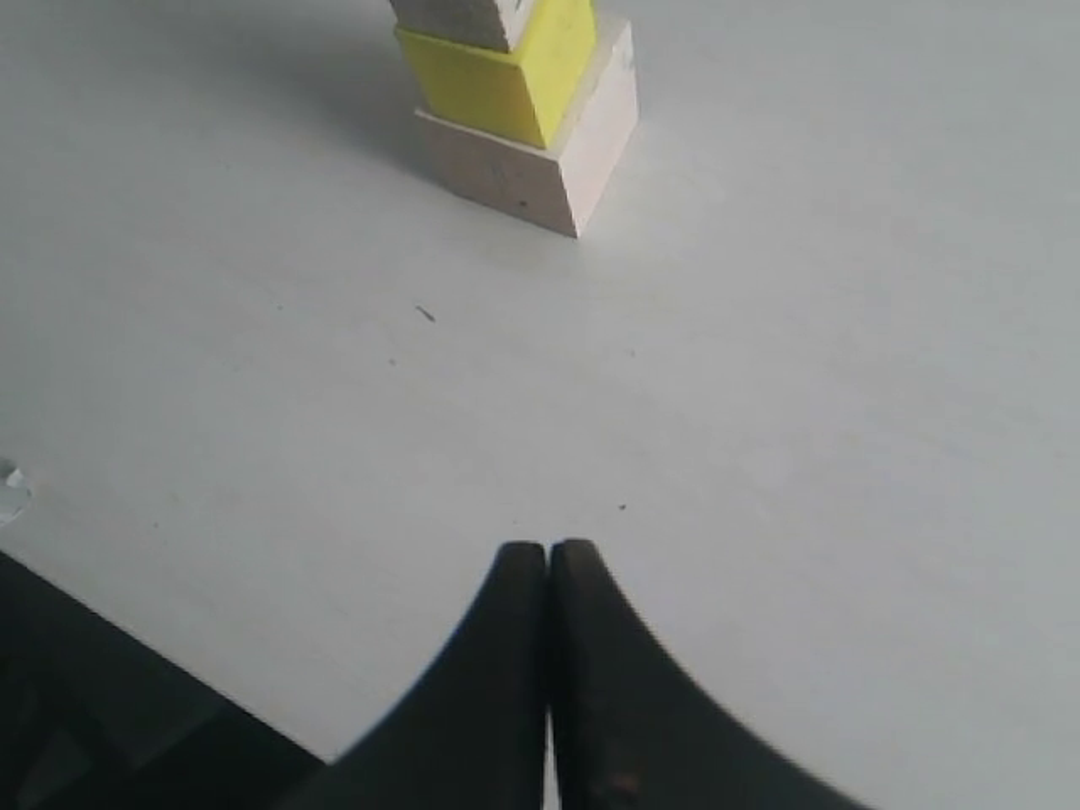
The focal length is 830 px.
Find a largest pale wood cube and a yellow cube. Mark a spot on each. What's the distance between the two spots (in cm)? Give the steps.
Largest pale wood cube: at (549, 186), depth ≈ 40.9 cm
Yellow cube: at (515, 93), depth ≈ 35.0 cm
Difference across the image ≈ 2.9 cm
Depth difference = 40.9 - 35.0 = 5.9 cm
Distance = √(difference across the image² + depth difference²) = √(2.9² + 5.9²) = 6.6 cm
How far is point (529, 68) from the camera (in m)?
0.337
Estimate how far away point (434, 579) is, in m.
0.411
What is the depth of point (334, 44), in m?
0.522
